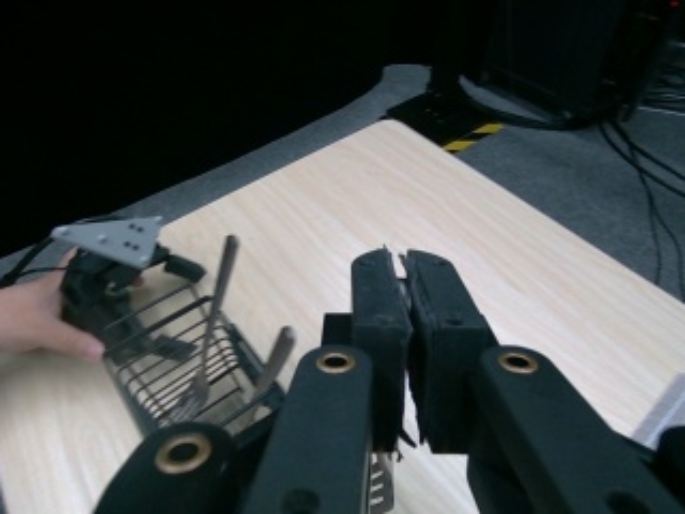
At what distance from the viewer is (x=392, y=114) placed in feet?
5.51

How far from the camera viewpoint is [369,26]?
139.3 cm

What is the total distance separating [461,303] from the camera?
0.09m

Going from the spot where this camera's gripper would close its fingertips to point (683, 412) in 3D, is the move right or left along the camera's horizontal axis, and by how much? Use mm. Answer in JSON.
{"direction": "right", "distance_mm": 285}

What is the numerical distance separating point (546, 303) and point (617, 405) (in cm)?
11.6

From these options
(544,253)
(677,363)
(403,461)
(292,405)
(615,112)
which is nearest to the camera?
(292,405)

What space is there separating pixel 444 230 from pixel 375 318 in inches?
19.17

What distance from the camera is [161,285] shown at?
0.51m

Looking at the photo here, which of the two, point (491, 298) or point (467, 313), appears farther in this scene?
point (491, 298)

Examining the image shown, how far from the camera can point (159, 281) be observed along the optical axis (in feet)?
1.70

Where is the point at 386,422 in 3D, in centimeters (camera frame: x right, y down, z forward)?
(0.8, 2.9, 8.0)

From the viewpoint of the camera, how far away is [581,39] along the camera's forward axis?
57.38 inches

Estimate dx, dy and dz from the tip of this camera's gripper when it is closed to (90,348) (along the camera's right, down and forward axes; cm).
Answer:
(-22.7, 7.2, 29.1)

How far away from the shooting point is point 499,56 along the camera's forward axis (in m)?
1.70

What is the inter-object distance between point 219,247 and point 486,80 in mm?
1627

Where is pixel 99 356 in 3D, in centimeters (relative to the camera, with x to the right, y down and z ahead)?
(-20.9, 8.6, 40.6)

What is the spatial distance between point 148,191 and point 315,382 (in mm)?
1356

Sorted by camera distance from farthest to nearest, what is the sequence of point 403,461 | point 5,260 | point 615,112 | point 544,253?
1. point 615,112
2. point 5,260
3. point 544,253
4. point 403,461

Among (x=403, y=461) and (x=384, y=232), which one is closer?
(x=403, y=461)

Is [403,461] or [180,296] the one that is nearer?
[403,461]

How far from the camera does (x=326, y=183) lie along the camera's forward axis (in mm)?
615

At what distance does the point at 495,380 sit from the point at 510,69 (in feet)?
6.19

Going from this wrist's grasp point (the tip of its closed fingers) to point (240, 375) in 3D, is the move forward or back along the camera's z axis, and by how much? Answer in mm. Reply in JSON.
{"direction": "forward", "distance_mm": 330}

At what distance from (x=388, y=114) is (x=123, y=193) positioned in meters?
0.93

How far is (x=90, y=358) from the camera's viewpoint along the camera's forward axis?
403 millimetres

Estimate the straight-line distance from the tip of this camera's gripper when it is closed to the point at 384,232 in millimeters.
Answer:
443

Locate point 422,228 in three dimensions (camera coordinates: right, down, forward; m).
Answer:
(0.096, -0.035, 0.555)
